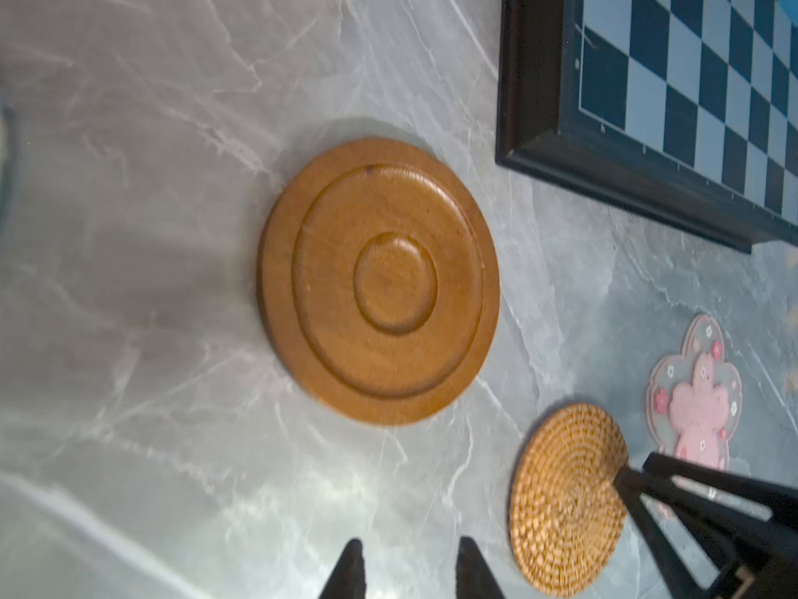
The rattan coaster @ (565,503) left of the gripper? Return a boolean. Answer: False
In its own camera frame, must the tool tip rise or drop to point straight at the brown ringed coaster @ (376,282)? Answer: Up
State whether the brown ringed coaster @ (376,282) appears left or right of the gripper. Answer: Left
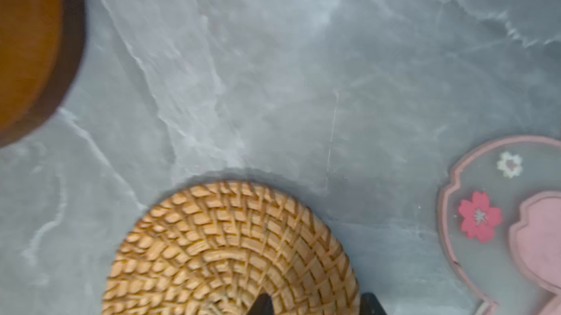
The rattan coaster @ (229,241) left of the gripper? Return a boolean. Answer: True
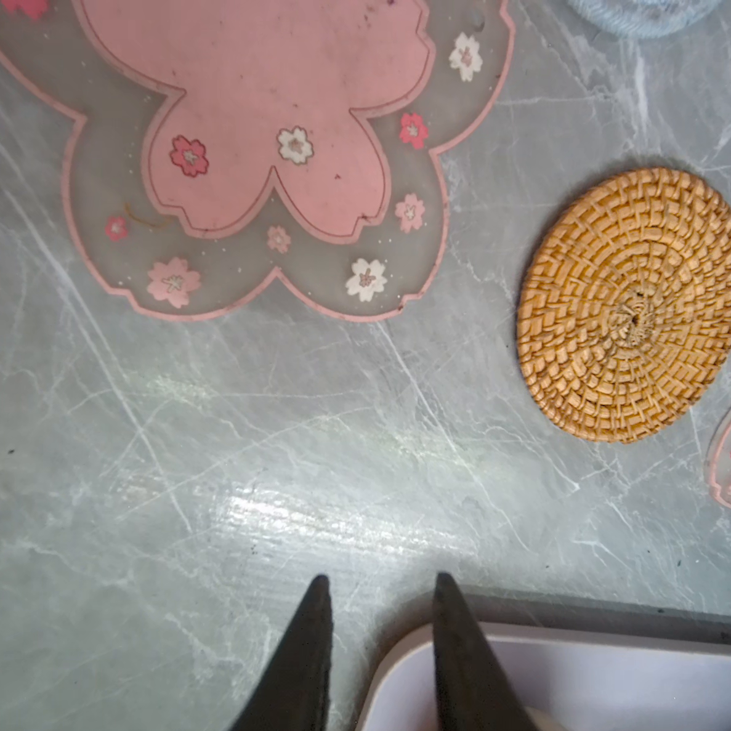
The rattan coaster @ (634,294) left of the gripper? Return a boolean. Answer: False
